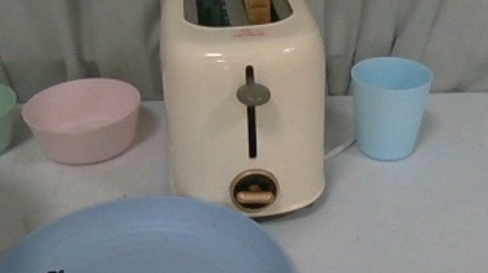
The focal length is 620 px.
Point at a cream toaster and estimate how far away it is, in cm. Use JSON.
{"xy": [246, 89], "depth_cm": 45.0}
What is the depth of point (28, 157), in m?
0.63
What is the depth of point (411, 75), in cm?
63.1
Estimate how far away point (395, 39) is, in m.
0.69
